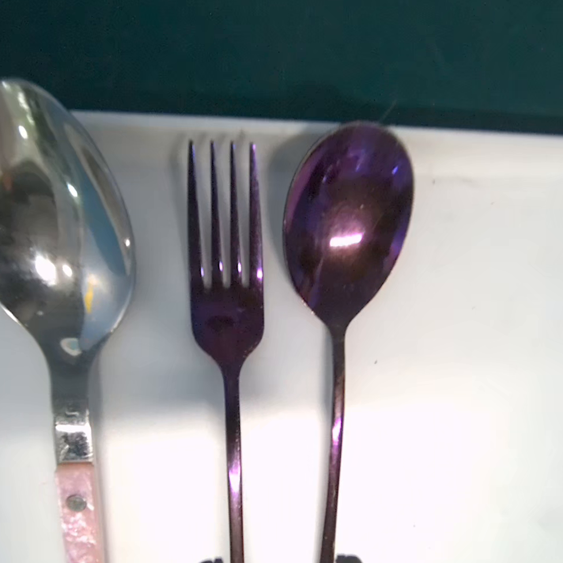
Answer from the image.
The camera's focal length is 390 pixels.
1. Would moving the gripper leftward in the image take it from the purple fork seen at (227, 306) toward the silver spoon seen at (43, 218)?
yes
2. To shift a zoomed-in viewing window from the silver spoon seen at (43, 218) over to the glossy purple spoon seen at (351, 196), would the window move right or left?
right
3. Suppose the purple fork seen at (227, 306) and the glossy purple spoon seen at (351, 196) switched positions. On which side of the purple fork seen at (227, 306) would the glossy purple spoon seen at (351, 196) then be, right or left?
left
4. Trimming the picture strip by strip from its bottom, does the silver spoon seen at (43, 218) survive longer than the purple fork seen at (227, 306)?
yes
